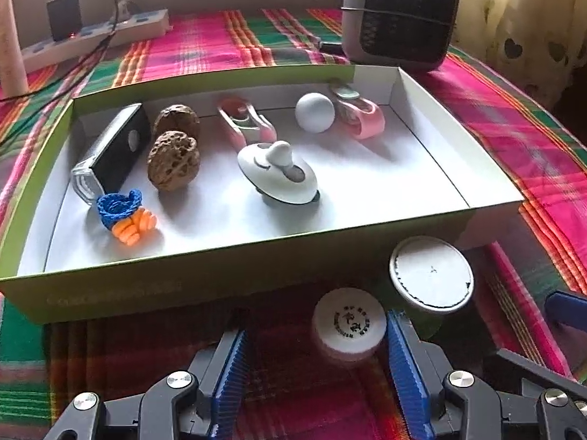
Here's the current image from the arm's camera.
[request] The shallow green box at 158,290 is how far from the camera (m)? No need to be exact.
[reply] The depth is 0.11 meters.
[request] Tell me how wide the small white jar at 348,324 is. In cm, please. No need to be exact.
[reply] 3 centimeters, roughly.
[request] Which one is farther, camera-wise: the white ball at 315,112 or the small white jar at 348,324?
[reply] The white ball, it's more distant.
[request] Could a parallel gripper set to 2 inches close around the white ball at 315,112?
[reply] yep
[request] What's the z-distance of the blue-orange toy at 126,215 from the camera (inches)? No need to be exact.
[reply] Its depth is about 5 inches.
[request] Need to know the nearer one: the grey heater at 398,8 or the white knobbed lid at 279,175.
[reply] The white knobbed lid, I think.
